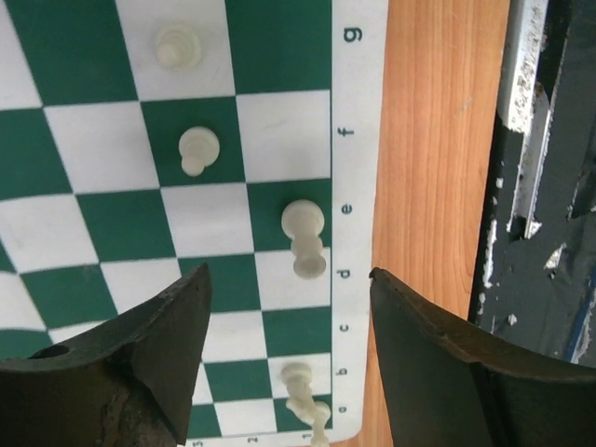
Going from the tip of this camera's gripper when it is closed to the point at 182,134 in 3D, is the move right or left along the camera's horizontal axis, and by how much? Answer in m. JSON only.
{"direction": "left", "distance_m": 0.043}

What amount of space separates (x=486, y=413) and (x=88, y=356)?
0.07 m

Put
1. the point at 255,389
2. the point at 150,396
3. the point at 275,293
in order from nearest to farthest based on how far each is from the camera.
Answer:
the point at 150,396, the point at 275,293, the point at 255,389

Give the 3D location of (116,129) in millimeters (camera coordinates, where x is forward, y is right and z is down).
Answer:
(158, -72, -37)

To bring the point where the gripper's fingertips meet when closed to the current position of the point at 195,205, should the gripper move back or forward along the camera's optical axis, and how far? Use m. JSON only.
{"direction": "forward", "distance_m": 0.029}

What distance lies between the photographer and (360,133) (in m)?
0.17

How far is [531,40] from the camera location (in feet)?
0.51

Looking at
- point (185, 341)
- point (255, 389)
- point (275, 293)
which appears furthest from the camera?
point (255, 389)

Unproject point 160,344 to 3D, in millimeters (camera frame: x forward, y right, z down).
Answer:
(91, -31, 27)

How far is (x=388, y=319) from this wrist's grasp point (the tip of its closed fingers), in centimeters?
4.2

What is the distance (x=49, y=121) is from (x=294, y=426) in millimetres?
229

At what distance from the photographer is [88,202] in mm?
173

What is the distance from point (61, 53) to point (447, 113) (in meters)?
0.15

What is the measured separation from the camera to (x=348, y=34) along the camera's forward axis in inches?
5.80

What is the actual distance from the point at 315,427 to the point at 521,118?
0.683 feet

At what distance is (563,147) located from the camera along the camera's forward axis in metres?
0.18

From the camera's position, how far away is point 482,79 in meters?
0.16

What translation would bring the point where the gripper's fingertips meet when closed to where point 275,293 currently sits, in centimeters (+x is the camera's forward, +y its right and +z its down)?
(5.8, -0.9, 1.7)

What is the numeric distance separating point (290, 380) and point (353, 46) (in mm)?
182

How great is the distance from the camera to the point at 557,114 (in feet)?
0.56

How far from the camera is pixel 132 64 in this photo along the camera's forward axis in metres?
0.15

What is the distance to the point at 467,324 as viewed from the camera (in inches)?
3.70

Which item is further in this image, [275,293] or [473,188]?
[275,293]

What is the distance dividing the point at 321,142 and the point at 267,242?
54mm

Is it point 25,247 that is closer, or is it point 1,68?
point 1,68

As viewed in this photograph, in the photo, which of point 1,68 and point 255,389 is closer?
point 1,68

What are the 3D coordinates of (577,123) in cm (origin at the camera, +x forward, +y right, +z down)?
(17.3, 12.1, -4.3)
